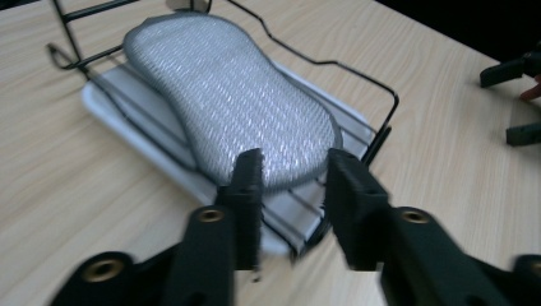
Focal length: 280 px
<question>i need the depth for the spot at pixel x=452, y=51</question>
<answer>0.386 m.</answer>
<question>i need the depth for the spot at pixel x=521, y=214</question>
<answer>0.232 m.</answer>
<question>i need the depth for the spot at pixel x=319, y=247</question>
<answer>0.180 m.</answer>
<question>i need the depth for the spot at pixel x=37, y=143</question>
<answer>0.185 m.</answer>
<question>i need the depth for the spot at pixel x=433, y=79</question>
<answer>0.333 m.</answer>
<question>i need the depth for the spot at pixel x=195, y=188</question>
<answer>0.162 m.</answer>
